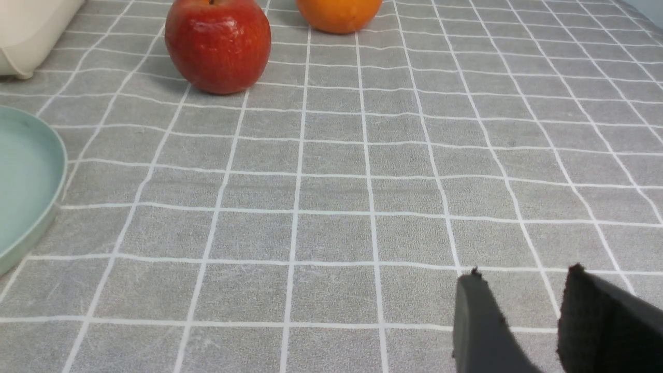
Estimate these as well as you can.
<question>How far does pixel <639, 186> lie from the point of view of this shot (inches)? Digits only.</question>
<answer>13.1</answer>
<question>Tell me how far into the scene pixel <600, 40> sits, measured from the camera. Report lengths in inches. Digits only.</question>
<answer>20.0</answer>
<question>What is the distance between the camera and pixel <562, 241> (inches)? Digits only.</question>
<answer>11.4</answer>
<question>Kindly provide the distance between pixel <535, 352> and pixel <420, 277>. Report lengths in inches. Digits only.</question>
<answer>2.7</answer>
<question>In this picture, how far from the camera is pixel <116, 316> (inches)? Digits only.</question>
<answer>9.2</answer>
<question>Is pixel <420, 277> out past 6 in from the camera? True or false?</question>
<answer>true</answer>
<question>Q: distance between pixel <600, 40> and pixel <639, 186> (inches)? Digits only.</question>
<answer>9.7</answer>
